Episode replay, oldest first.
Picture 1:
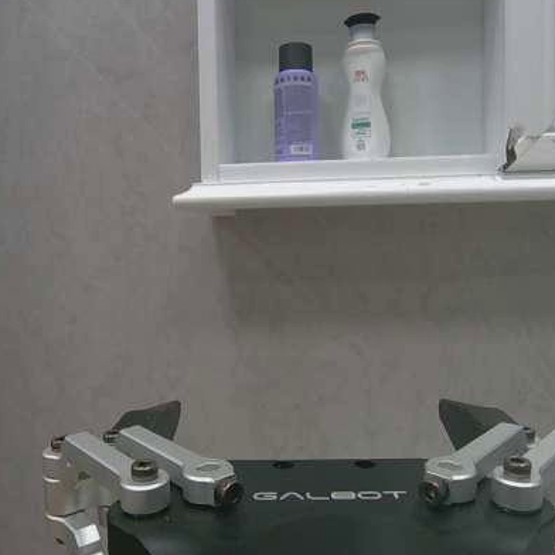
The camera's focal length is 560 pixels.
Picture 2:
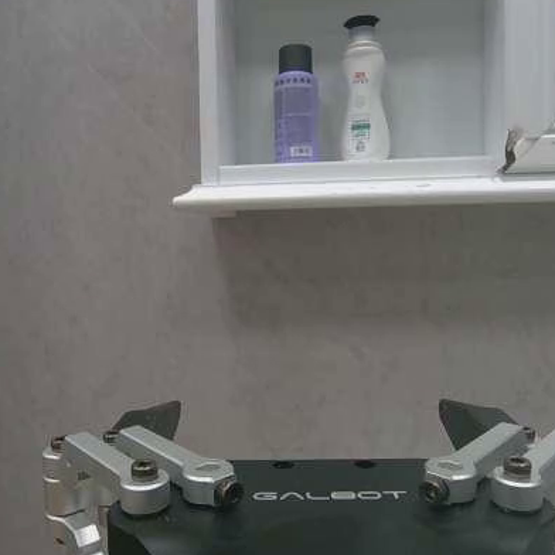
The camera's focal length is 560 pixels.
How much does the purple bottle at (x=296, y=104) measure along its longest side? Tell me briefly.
Around 0.121 m, longest side.

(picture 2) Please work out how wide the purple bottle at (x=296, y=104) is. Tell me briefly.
0.044 m, roughly.

